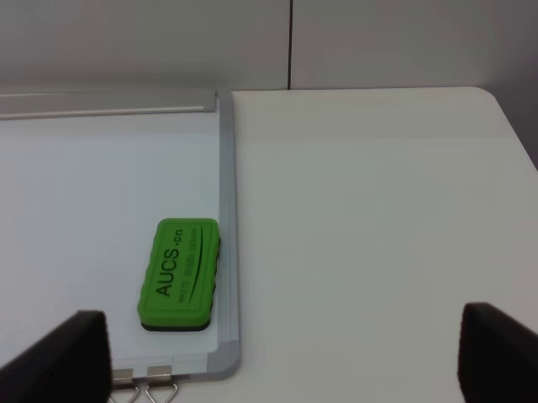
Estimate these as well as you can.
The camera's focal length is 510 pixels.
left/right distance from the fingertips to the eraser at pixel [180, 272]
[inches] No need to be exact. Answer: left by 3 inches
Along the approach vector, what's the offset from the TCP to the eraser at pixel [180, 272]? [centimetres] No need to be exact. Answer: about 29 centimetres
